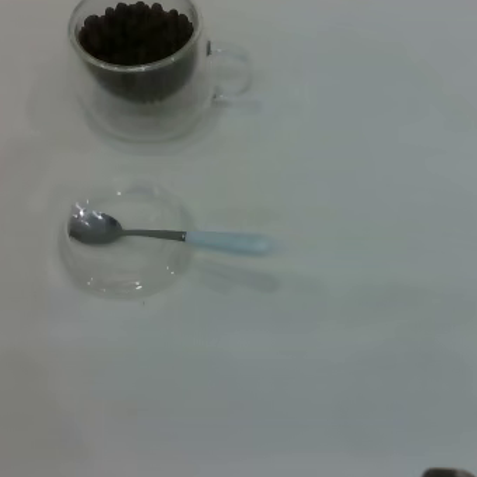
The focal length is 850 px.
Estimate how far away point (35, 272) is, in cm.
55.1
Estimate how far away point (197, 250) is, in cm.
56.4
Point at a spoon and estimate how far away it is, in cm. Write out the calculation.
Location: (90, 227)
Edges: (68, 224), (267, 253)
Size in pixels = √((267 - 68)² + (253 - 224)²) = 201 px
Actual size ≈ 13.2 cm
Depth = focal length × actual size / size in pixels = 850 × 13.2 / 201 = 55.8 cm
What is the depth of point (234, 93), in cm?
64.0
